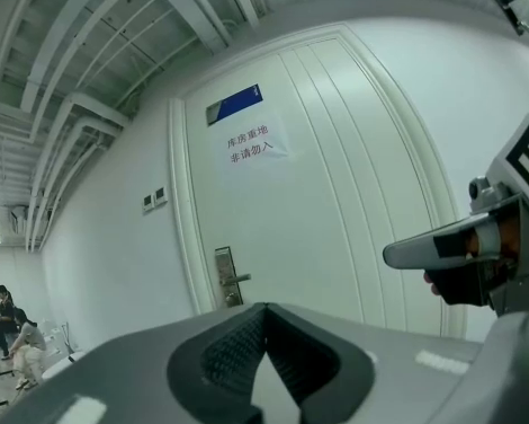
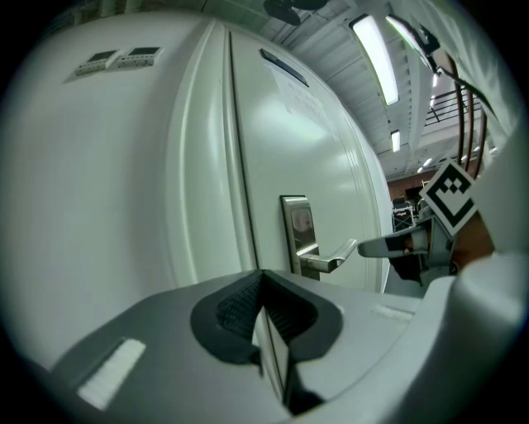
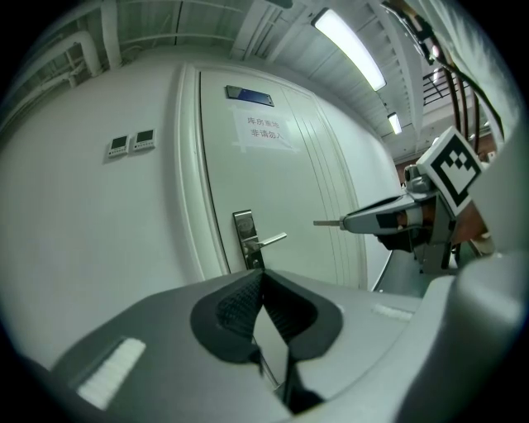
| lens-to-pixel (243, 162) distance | 47.2 cm |
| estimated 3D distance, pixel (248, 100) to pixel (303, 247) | 79.9 cm |
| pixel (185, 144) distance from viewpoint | 36.5 cm |
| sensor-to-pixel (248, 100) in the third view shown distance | 53.3 cm |
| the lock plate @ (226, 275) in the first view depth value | 63.2 cm |
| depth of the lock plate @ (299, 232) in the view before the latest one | 21.0 cm |
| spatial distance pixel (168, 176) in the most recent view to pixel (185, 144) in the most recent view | 12.8 cm |
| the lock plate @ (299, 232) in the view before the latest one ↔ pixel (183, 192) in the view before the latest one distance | 18.1 cm |
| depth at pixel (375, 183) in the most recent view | 114.9 cm |
